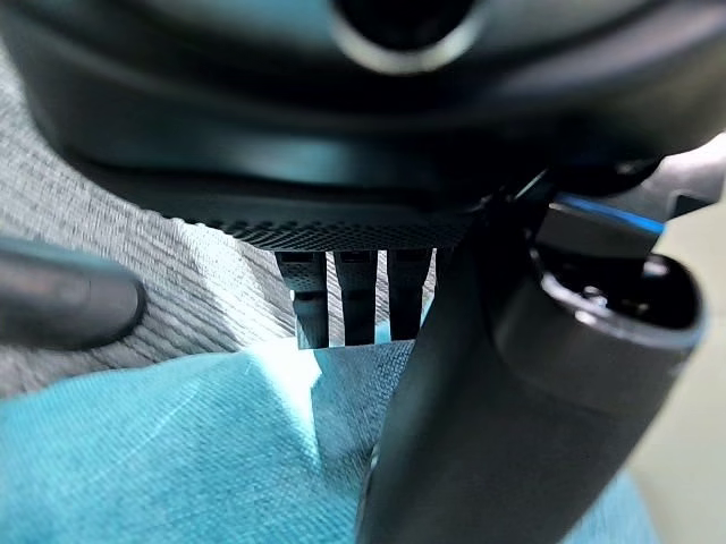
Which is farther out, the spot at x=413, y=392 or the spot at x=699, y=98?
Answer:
the spot at x=413, y=392
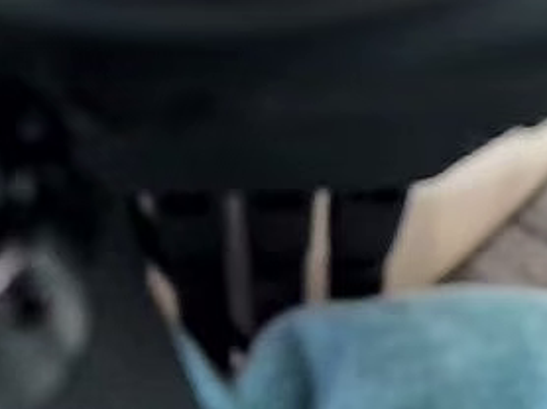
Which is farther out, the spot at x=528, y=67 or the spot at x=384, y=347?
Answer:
the spot at x=384, y=347
